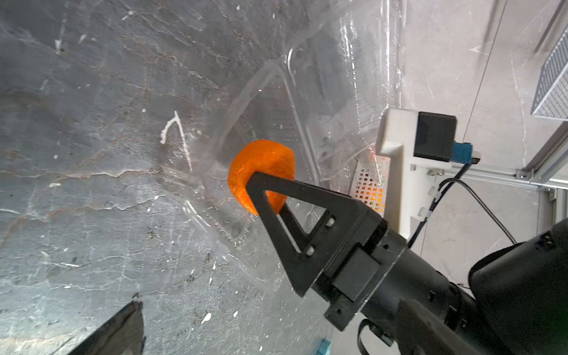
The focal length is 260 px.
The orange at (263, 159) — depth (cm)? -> 19.1
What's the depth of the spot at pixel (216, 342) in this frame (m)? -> 0.284
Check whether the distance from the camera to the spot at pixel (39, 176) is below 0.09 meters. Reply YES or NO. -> NO
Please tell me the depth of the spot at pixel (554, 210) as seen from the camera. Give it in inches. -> 28.3
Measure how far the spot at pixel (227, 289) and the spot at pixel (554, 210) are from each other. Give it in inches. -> 34.9
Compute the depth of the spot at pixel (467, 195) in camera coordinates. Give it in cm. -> 82.5
